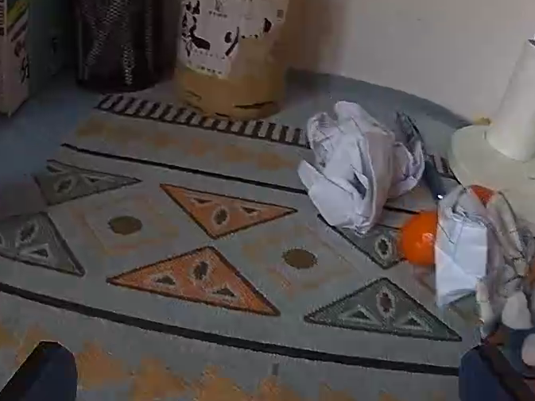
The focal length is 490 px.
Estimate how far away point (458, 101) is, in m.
0.451
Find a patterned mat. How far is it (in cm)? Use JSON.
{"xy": [189, 283], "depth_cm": 24.5}
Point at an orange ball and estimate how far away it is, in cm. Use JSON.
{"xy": [420, 237], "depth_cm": 26.3}
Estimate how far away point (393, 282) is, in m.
0.270
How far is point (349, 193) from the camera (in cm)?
28.0
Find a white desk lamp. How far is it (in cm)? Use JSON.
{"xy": [531, 164], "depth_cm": 38.9}
